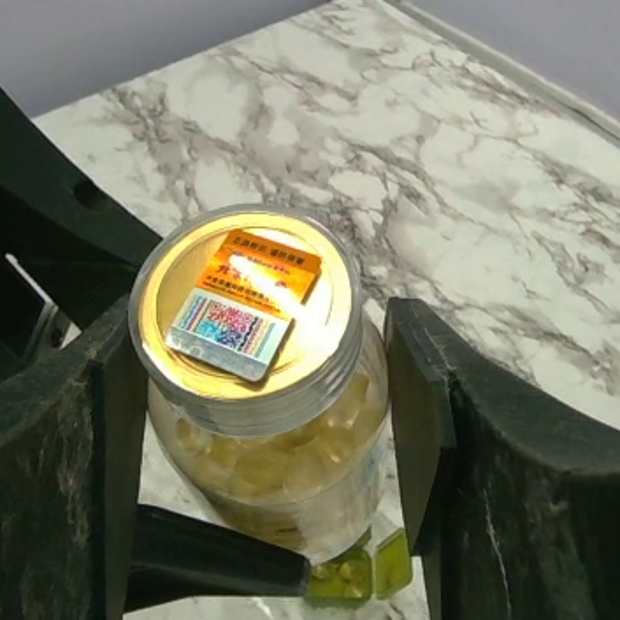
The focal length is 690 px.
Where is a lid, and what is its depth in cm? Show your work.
Location: (310, 371)
Endpoints: (130, 320), (360, 320)
Size in pixels = 360 − 130 = 230 px
True size ≈ 3.8 cm
Distance = focal length × true size ÷ size in pixels = 690 × 3.8 ÷ 230 = 11.4 cm
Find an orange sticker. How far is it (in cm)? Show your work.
Location: (259, 273)
Endpoints: (213, 256), (309, 290)
Size in pixels = √((309 − 213)² + (290 − 256)²) = 102 px
True size ≈ 1.8 cm
Distance = focal length × true size ÷ size in pixels = 690 × 1.8 ÷ 102 = 12.2 cm
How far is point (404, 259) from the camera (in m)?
0.575
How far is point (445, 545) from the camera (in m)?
0.099
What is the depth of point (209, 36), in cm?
81.5
